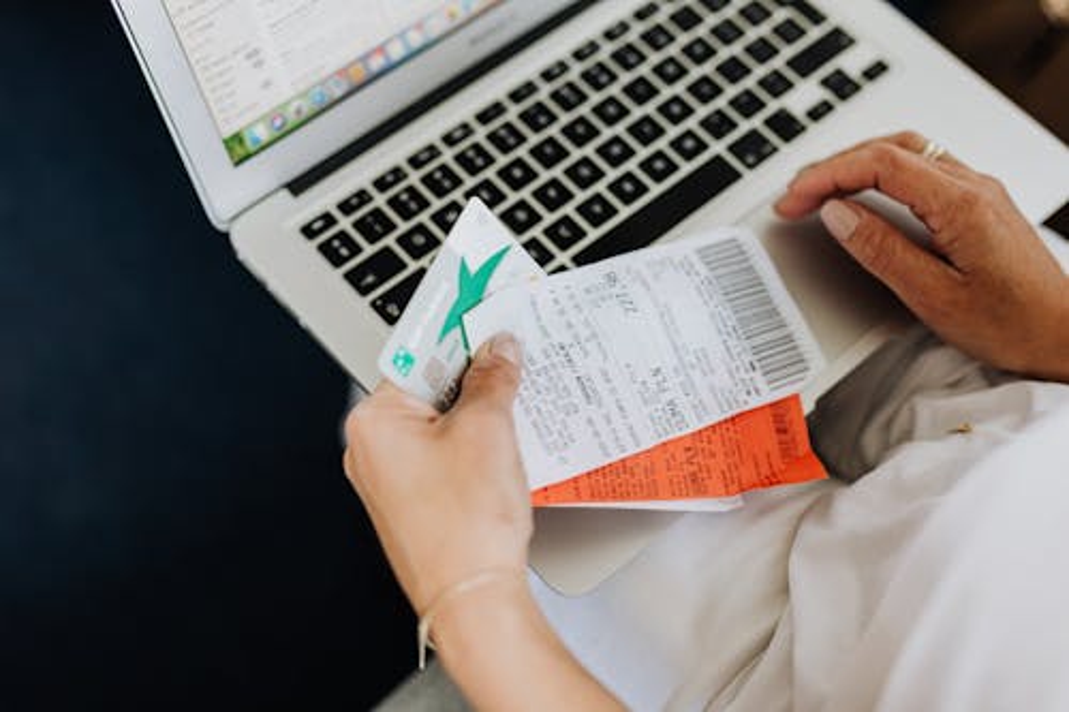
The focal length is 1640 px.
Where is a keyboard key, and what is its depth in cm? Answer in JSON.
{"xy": [663, 212], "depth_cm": 79.5}
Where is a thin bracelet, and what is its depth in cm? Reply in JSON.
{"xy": [450, 597], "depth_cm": 62.9}
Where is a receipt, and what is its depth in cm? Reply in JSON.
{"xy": [644, 349], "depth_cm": 73.6}
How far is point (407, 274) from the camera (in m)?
0.761
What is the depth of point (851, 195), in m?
0.791
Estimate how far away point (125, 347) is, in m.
0.992
